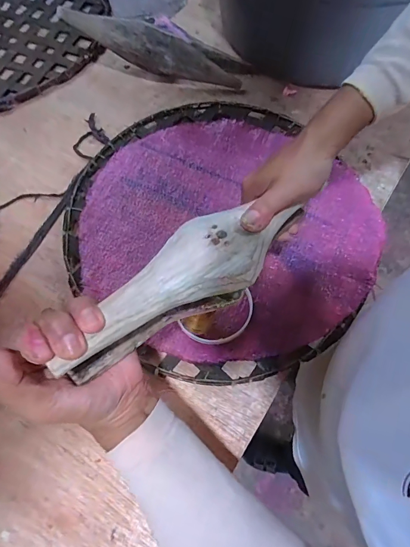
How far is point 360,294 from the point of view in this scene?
1.328 feet

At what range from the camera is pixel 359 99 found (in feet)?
0.934

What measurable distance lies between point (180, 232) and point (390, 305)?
180 mm

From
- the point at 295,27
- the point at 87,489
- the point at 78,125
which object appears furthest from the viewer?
the point at 295,27

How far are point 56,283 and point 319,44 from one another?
1.885 ft

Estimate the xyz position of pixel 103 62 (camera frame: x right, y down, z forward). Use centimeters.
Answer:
(-16.3, -33.8, 56.8)

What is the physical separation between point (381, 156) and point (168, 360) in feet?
1.344

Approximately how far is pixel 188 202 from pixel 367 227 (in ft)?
0.751

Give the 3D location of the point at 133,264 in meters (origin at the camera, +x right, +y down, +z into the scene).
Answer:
(-0.087, -0.010, 0.430)

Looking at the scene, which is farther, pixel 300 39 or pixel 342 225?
pixel 300 39

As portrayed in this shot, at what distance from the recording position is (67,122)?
1.742 feet

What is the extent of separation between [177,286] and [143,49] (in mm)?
426

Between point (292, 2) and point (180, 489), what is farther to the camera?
point (292, 2)

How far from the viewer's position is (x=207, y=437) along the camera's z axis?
1.200 ft

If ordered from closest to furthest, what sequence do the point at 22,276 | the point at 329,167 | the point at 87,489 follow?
the point at 329,167
the point at 87,489
the point at 22,276

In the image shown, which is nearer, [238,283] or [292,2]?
[238,283]

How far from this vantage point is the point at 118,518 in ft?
1.112

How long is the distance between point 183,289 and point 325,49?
57.6 cm

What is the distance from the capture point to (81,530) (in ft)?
1.096

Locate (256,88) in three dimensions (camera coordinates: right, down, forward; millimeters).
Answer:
(80, -286, 549)

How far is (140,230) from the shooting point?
45.0 centimetres

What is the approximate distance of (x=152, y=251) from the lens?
440 mm

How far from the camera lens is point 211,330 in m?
0.388
